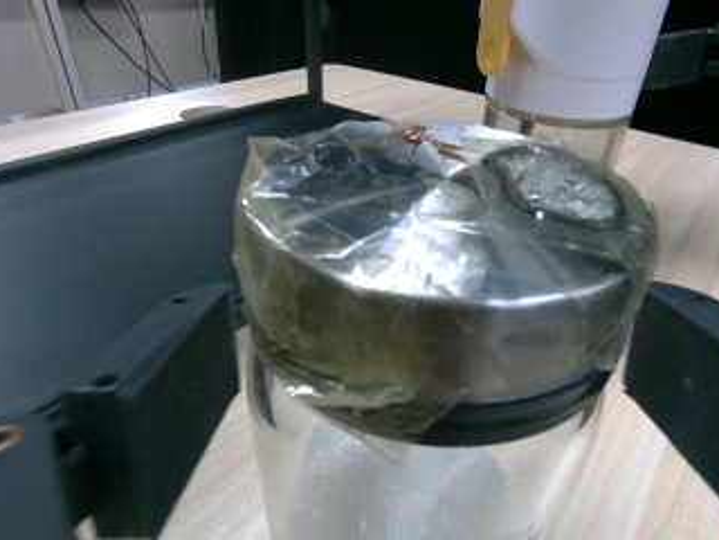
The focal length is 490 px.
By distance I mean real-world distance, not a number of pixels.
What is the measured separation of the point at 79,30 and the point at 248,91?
3.978ft

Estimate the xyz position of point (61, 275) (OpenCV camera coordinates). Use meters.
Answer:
(-0.137, 0.003, 0.234)

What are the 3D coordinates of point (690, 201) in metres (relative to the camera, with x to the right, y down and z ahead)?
(0.232, -0.048, 0.325)

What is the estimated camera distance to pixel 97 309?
215 mm

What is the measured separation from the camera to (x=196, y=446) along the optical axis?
0.081 meters

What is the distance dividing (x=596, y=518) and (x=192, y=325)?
5.40 inches

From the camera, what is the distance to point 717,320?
0.237 feet

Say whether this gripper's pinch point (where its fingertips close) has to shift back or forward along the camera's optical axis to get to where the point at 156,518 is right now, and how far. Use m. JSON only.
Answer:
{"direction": "back", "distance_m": 0.044}

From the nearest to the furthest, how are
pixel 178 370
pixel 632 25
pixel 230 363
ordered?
pixel 178 370 → pixel 230 363 → pixel 632 25

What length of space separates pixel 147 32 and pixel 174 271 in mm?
1622

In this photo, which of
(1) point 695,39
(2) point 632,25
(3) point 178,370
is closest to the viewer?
(3) point 178,370

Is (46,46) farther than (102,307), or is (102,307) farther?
(46,46)

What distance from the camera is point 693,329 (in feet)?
0.239

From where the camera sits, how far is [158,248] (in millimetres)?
251

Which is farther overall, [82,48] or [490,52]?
[82,48]

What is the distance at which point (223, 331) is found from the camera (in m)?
0.092

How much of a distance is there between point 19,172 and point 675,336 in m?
0.355

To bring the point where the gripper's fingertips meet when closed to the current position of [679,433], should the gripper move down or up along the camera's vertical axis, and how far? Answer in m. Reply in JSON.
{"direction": "down", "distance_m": 0.020}

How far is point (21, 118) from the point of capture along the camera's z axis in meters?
1.406

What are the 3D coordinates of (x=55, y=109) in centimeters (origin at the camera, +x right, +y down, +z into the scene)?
(-87.1, -46.2, 145.8)

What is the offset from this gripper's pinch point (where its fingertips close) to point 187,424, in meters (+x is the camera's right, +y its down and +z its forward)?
(-0.044, 0.016, -0.035)

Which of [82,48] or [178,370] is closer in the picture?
[178,370]

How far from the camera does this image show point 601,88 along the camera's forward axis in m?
0.163

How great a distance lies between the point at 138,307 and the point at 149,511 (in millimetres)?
164

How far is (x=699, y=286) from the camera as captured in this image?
0.239 m

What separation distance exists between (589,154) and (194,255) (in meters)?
0.185

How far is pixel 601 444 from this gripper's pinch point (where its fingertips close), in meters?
0.102
